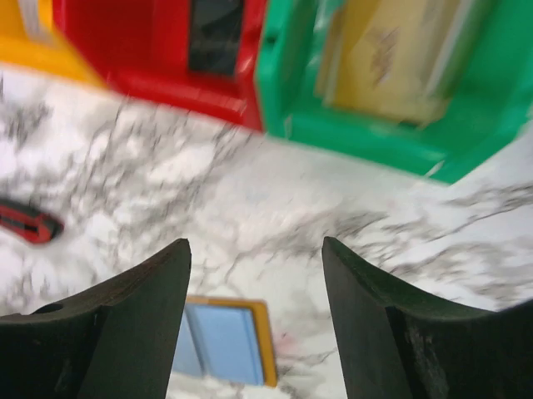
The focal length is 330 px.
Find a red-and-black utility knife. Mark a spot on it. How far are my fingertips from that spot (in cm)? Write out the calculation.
Where the fingertips would meet: pixel (255, 244), depth ≈ 14.9 cm
Red-and-black utility knife: pixel (28, 222), depth ≈ 33.3 cm
Forward = object depth - fingertip depth = 33.3 - 14.9 = 18.4 cm
Right of the fingertips ≈ -24.1 cm
Down from the fingertips ≈ 0.2 cm
Distance = sqrt(forward^2 + right^2 + down^2) = sqrt(18.4^2 + (-24.1)^2 + 0.2^2) = 30.3 cm
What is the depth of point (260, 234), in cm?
28.4
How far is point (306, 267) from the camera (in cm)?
28.2
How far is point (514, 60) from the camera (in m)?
0.145
